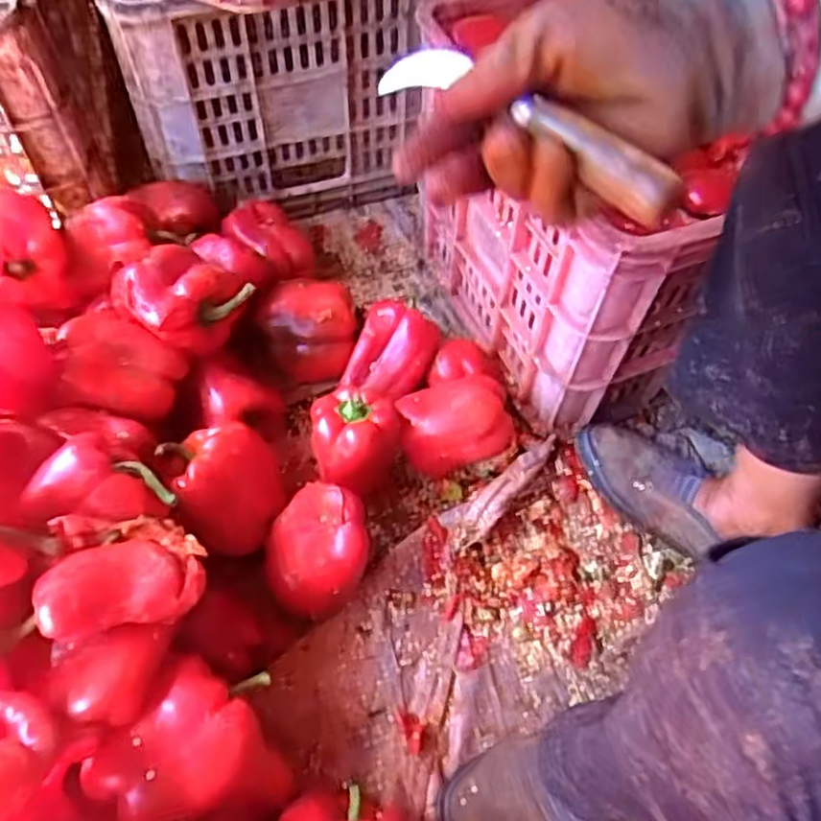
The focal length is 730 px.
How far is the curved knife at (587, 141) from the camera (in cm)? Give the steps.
Edge pixels: (396, 61), (677, 202)
Real size across the view ~ 15.7 cm
Size in pixels = sqrt((677 - 396)**2 + (202 - 61)**2) = 314 px
Distance = focal length * real size / size in pixels = 730 * 15.7 / 314 = 36.5 cm
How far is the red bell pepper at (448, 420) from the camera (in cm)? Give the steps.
Edge pixels: (402, 444), (506, 404)
Real size across the view ~ 11.0 cm
Size in pixels = sqrt((506 - 402)**2 + (444 - 404)**2) = 111 px
Distance = focal length * real size / size in pixels = 730 * 11.0 / 111 = 72.3 cm
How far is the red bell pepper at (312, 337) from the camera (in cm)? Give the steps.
Edge pixels: (306, 278), (306, 384)
Real size across the view ~ 11.4 cm
Size in pixels = 384 - 278 = 106 px
Distance = focal length * real size / size in pixels = 730 * 11.4 / 106 = 78.5 cm
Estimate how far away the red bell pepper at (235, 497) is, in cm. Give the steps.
Edge pixels: (228, 422), (229, 557)
Real size across the view ~ 12.1 cm
Size in pixels = sqrt((229 - 228)**2 + (557 - 422)**2) = 135 px
Distance = focal length * real size / size in pixels = 730 * 12.1 / 135 = 65.4 cm
